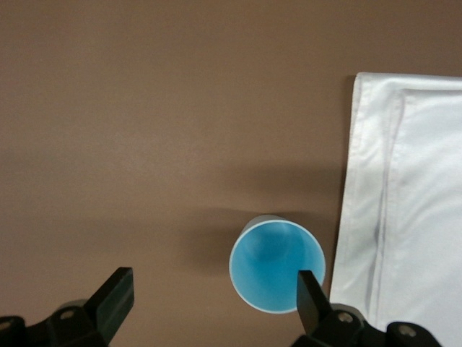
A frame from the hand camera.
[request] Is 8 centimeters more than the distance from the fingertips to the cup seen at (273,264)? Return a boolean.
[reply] False
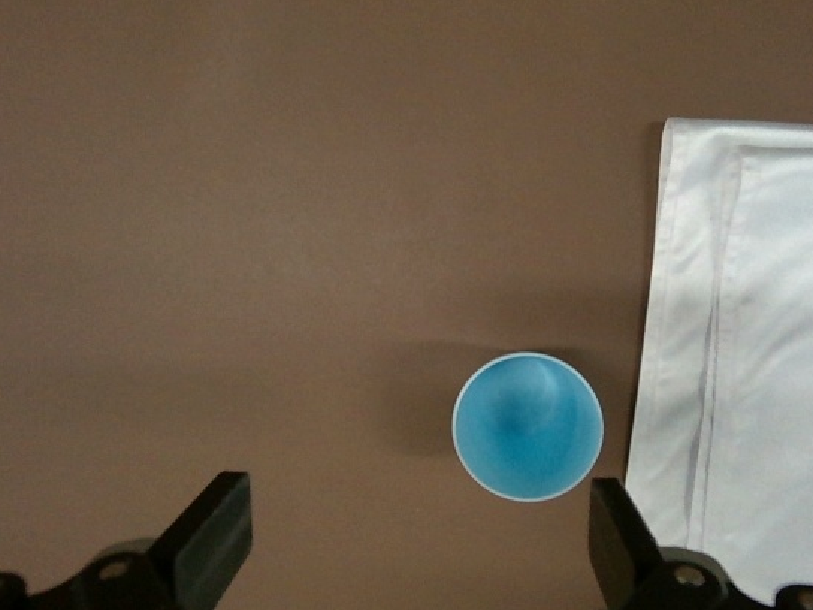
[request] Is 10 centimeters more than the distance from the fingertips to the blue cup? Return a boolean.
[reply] False
